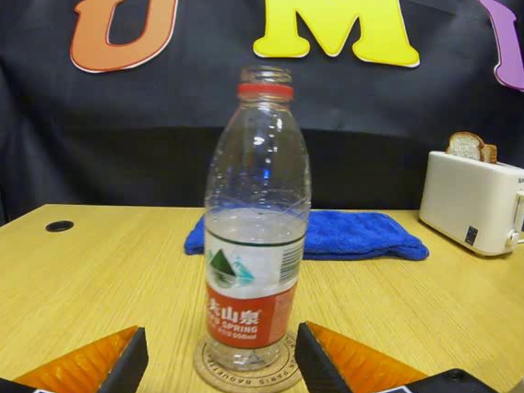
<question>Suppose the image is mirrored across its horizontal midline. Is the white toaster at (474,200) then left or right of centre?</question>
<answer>right</answer>
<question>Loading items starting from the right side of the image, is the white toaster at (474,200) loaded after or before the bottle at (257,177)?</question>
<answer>before</answer>
